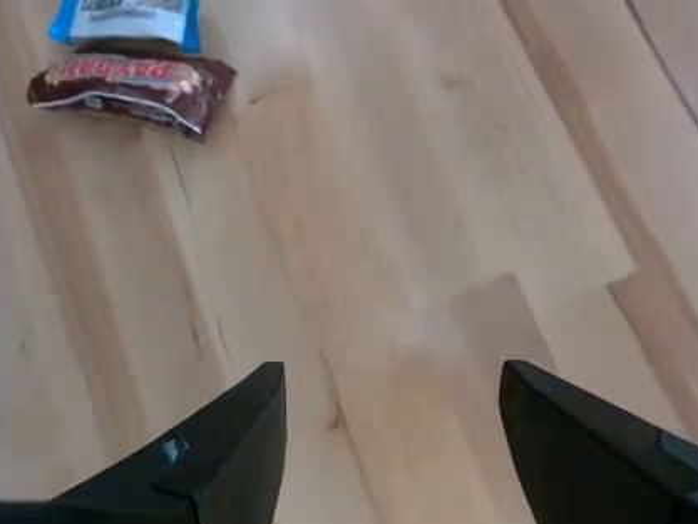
Question: How far away does the dark brown candy bar near (156,86) sit from the point where this was shot? [cm] Round it.
Answer: Around 24 centimeters.

Question: For a 6 centimeters opening, is the dark brown candy bar near (156,86) narrow enough? Yes or no?
Answer: Yes.

